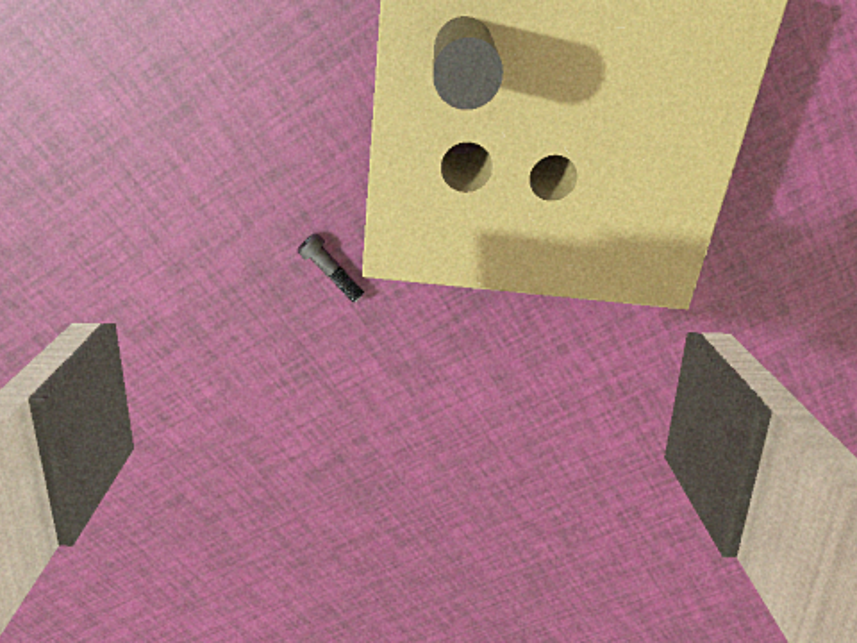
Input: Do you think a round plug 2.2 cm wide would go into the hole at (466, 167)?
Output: No
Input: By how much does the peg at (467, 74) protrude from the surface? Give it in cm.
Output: ~2.8 cm
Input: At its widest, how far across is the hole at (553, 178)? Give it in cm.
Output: ~1.1 cm
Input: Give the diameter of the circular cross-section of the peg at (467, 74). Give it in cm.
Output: ~1.2 cm
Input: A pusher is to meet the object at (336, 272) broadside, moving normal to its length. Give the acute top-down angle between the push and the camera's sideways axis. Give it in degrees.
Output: ~40°
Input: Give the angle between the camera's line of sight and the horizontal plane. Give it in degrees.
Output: ~60°
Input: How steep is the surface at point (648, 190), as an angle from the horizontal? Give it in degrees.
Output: ~0°
